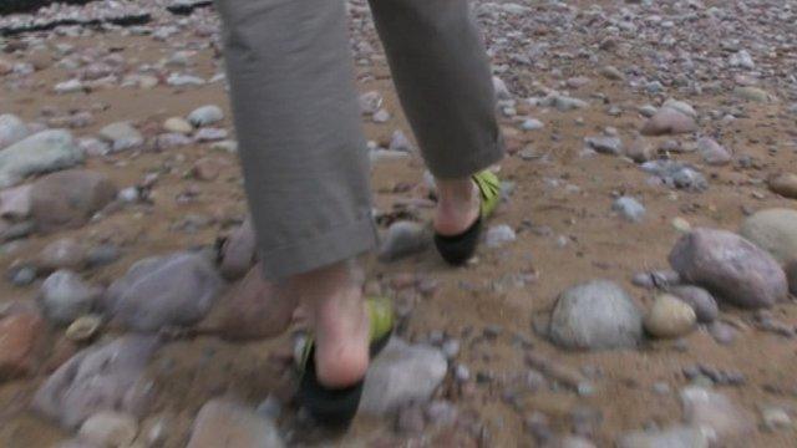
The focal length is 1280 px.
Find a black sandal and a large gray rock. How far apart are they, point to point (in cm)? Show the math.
Black sandal: at (344, 397), depth ≈ 197.9 cm
Large gray rock: at (99, 382), depth ≈ 213.9 cm
Gap across the image ≈ 41.6 cm
Depth gap = 213.9 − 197.9 = 16.0 cm
Distance = √(gap across the image² + depth gap²) = √(41.6² + 16.0²) = 44.6 cm
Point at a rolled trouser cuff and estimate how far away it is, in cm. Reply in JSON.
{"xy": [320, 249], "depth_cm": 186.1}
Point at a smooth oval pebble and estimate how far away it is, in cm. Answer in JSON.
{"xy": [670, 317], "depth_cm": 222.4}
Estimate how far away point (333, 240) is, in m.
1.87
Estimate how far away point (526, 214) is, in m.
2.77
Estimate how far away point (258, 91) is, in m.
1.85
